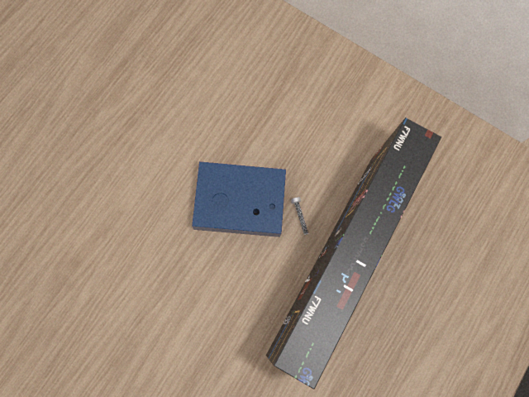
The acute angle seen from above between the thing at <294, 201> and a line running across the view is 74 deg.
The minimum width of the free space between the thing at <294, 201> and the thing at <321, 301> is 21 millimetres.
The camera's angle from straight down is 14 deg.
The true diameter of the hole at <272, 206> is 7 millimetres.
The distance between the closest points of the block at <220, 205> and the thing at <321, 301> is 47 millimetres.
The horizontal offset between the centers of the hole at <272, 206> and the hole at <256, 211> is 18 millimetres.
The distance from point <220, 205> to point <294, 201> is 82 millimetres.
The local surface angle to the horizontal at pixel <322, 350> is 0 deg.
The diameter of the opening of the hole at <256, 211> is 7 millimetres.
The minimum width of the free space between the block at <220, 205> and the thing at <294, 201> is 9 millimetres.
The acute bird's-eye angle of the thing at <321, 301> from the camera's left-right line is 61 deg.
